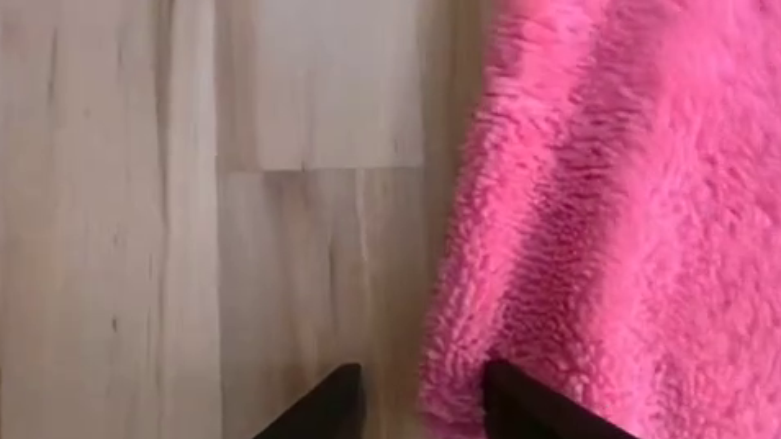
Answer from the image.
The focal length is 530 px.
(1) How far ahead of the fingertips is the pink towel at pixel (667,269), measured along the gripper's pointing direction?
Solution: 0.9 centimeters
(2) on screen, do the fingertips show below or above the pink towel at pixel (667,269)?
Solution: below
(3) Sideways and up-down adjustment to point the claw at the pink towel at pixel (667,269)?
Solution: 5.0 centimeters right; 2.2 centimeters up
